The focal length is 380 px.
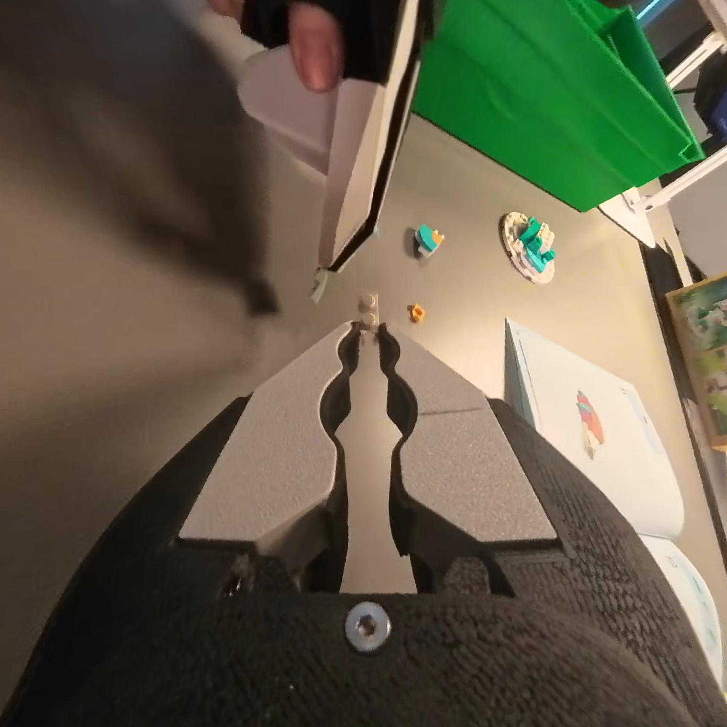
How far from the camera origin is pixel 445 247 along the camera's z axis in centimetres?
25.0

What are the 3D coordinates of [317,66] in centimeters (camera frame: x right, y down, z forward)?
(-1.5, -10.1, 12.9)

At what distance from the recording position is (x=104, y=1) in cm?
16.8

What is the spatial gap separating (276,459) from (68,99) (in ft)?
0.543

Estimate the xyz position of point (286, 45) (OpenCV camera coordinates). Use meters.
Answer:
(-0.028, -0.115, 0.138)

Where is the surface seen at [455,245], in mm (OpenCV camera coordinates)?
(62, -81, 258)

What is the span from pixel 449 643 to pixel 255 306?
13.9 centimetres

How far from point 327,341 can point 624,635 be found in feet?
0.304

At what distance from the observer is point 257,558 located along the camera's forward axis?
0.064 metres

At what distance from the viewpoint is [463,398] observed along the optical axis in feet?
0.314

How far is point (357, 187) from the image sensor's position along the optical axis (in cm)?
14.1

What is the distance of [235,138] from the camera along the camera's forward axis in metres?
0.184

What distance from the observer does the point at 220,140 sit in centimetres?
17.9

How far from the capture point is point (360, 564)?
15.1 centimetres

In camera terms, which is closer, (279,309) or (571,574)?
(571,574)

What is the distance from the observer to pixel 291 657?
4.8 centimetres

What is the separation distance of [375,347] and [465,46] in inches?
7.90

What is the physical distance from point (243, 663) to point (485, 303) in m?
0.242

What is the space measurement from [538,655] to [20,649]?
12.1 centimetres
